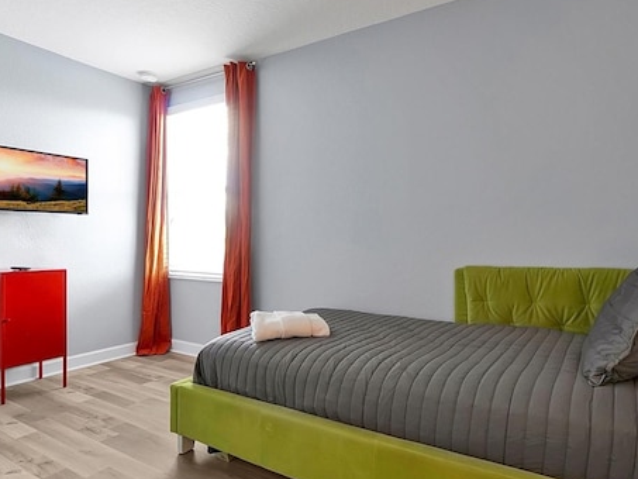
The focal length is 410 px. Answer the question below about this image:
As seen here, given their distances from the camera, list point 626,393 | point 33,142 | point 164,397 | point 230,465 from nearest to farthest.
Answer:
1. point 626,393
2. point 230,465
3. point 164,397
4. point 33,142

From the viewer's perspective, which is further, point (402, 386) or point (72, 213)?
point (72, 213)

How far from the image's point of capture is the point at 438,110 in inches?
112

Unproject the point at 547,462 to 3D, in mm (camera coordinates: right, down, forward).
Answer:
(721, 705, 1212)

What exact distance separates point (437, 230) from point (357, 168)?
825mm

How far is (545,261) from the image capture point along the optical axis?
8.01 feet

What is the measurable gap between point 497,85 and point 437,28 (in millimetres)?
630

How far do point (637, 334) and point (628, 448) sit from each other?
37 cm

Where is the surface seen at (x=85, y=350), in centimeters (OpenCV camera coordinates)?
(-215, 103, 390)

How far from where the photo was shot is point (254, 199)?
150 inches

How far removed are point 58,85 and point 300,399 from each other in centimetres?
360

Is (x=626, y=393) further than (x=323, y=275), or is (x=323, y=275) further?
(x=323, y=275)

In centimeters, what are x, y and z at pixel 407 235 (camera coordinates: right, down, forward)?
(66, -2, 296)

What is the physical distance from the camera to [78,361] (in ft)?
12.5

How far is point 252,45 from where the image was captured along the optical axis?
355cm

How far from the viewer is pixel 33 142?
11.8 ft

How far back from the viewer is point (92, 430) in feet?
8.15

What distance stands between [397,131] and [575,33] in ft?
3.99

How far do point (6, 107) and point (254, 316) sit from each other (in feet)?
9.36

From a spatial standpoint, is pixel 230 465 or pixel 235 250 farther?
pixel 235 250

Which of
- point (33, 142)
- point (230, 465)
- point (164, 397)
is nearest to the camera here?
point (230, 465)

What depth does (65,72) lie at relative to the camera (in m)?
3.83

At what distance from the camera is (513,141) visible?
101 inches
